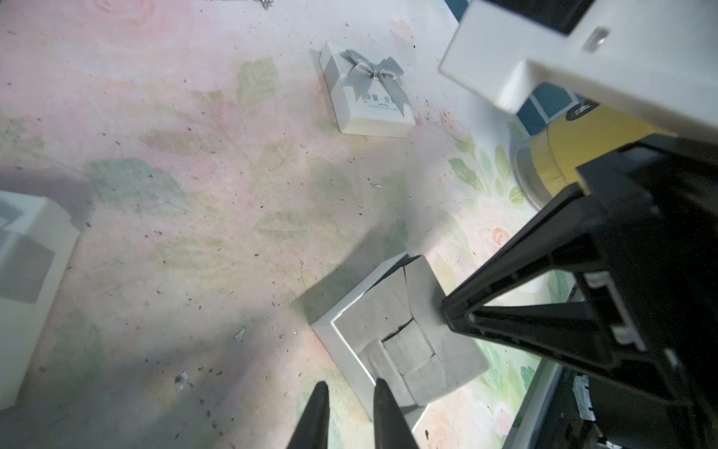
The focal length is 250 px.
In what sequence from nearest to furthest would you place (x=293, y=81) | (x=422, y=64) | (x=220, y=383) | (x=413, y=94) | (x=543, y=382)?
(x=220, y=383) → (x=293, y=81) → (x=543, y=382) → (x=413, y=94) → (x=422, y=64)

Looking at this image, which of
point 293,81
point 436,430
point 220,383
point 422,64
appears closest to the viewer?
point 220,383

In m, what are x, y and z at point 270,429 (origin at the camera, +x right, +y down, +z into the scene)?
(-0.042, 0.092, 0.131)

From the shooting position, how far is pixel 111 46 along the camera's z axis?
0.504ft

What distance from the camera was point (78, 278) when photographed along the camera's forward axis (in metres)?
0.116

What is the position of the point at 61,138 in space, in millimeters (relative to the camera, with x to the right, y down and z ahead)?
(-148, -50, 129)

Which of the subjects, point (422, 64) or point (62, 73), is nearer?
point (62, 73)

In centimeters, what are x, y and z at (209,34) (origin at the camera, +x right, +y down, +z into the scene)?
(-10.5, -14.3, 18.6)

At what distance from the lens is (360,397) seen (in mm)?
152

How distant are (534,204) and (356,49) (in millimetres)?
277

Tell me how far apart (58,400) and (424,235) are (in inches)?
9.04

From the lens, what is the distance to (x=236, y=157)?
0.167 metres

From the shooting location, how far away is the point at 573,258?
8.8 cm

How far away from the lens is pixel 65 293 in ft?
0.369

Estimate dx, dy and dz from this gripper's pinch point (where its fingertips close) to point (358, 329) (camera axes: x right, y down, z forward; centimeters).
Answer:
(0.4, -0.3, 4.8)

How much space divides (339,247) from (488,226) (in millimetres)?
181

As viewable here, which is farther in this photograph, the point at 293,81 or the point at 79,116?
the point at 293,81

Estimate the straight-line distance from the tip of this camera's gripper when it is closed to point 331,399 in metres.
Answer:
0.066

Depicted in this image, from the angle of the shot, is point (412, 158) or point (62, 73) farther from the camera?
point (412, 158)

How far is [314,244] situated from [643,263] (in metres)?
0.148

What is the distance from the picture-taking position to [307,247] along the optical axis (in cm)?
17.0

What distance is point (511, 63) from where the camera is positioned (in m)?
0.072

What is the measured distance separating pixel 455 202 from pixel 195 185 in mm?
226

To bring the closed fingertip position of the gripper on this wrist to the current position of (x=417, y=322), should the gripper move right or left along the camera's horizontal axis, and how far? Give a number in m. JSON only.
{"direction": "right", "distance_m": 0.036}

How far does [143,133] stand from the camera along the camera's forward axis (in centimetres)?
14.7

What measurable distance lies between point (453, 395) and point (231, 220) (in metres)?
0.195

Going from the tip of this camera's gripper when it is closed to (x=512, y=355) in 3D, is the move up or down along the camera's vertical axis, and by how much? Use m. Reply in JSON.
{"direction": "down", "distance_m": 0.047}
